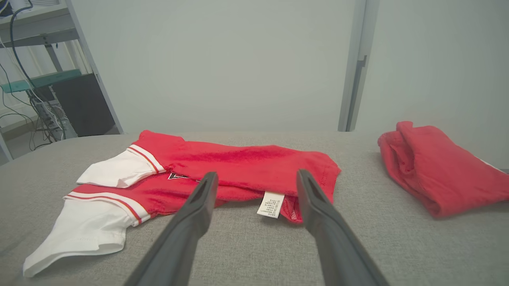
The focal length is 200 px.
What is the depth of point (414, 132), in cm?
28.2
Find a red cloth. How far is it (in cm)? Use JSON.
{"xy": [447, 178], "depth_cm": 22.5}
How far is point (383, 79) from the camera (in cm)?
63.7
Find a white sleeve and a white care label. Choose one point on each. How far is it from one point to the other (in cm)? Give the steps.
White sleeve: at (117, 172), depth ~ 32.0 cm
White care label: at (269, 209), depth ~ 22.1 cm
Gap in the image plane ~ 24.5 cm
Depth gap = 32.0 - 22.1 = 9.9 cm
Straight-line distance = sqrt(gap in the image plane**2 + depth gap**2) = sqrt(24.5**2 + 9.9**2) = 26.4 cm
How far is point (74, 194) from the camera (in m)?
0.286
